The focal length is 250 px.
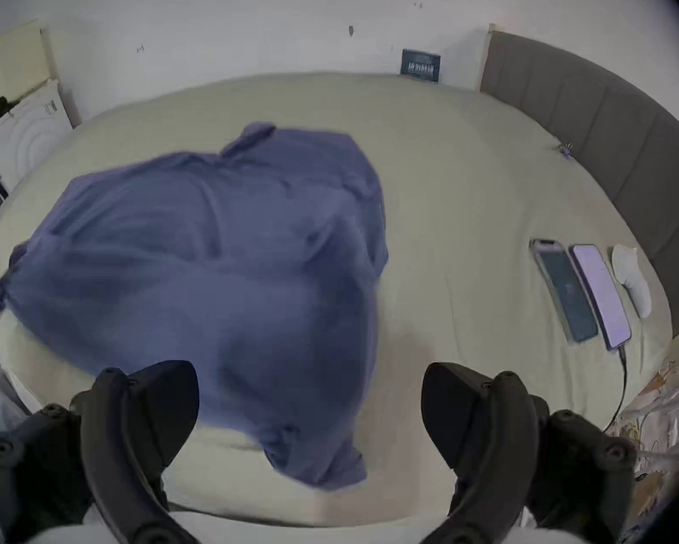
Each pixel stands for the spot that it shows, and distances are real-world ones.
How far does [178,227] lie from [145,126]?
576 mm

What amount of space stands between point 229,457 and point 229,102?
2.697 ft

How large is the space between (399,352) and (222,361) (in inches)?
5.89

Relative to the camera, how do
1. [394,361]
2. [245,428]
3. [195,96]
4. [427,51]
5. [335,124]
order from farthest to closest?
[427,51] → [195,96] → [335,124] → [394,361] → [245,428]

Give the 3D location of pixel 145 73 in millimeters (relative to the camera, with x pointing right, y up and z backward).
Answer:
(-905, 934, -646)

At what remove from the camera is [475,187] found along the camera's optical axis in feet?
1.143

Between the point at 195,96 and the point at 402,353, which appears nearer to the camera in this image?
the point at 402,353

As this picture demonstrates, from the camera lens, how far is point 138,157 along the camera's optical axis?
0.359 metres

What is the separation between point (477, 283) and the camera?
24.7cm

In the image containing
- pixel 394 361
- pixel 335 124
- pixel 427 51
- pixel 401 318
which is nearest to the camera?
pixel 394 361

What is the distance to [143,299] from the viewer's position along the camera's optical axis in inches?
8.06

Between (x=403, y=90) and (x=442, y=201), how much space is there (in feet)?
2.330

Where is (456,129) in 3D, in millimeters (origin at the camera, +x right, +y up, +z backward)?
(296, 335, -493)

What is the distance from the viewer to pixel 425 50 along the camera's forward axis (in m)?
0.731

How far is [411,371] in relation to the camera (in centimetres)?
19.4

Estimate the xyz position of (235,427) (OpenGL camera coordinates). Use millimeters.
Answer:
(-76, -122, -156)

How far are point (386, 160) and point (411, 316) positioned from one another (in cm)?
26.6

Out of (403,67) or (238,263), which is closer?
(238,263)

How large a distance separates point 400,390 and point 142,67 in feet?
4.898

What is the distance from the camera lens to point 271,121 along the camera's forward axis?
0.456 m

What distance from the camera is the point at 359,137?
0.416 meters

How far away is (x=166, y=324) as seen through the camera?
196 millimetres
